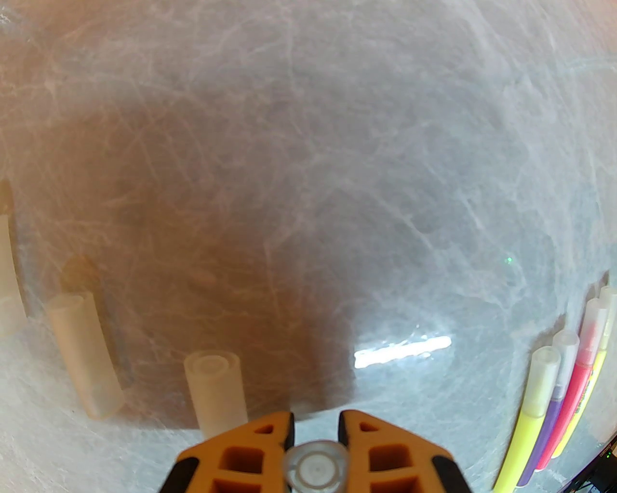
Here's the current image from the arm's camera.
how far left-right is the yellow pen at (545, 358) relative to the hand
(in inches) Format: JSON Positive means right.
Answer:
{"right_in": 5}
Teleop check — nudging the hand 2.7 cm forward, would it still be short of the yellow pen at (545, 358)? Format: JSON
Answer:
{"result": false}
